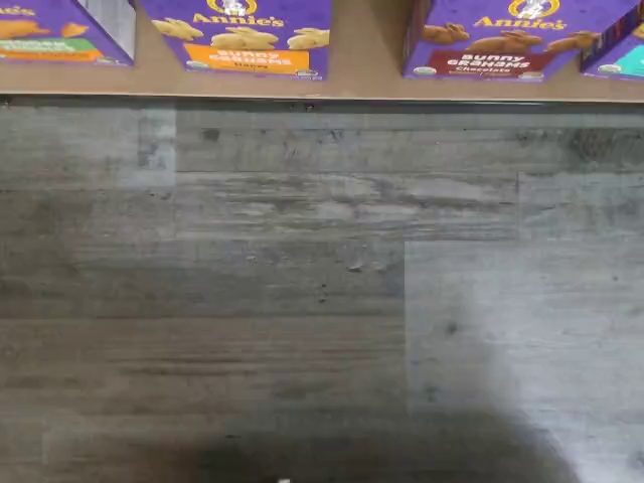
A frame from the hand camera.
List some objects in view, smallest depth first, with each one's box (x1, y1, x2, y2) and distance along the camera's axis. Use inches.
- purple cracker box: [142, 0, 332, 80], 18.9 in
- purple cracker box: [405, 0, 639, 83], 19.1 in
- purple cracker box: [0, 0, 136, 66], 19.3 in
- purple cracker box: [582, 2, 644, 80], 21.3 in

